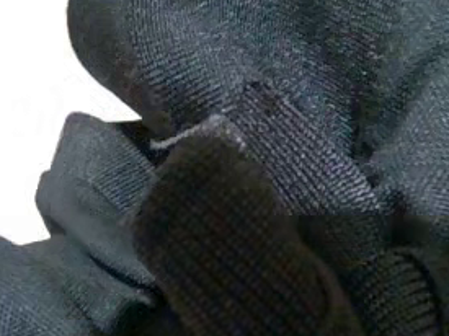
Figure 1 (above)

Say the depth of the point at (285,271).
The camera is 81 mm from the point at (285,271).
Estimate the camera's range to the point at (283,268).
About 81 mm.
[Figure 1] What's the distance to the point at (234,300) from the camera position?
80 mm or so.
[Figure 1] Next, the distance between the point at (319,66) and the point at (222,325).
Straight line: 57 mm.
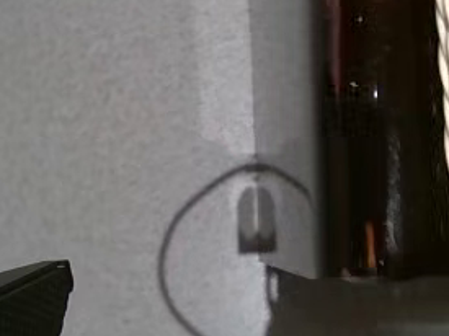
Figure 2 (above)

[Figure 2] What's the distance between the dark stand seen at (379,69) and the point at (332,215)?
Best guess: 61 mm.
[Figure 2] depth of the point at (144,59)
About 638 mm from the camera.
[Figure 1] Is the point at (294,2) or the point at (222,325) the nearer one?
The point at (222,325) is closest.
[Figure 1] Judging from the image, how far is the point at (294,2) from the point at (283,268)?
Around 58 mm.
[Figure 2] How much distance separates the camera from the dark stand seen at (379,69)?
Around 251 mm.
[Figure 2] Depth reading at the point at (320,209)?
Somewhere near 269 mm.
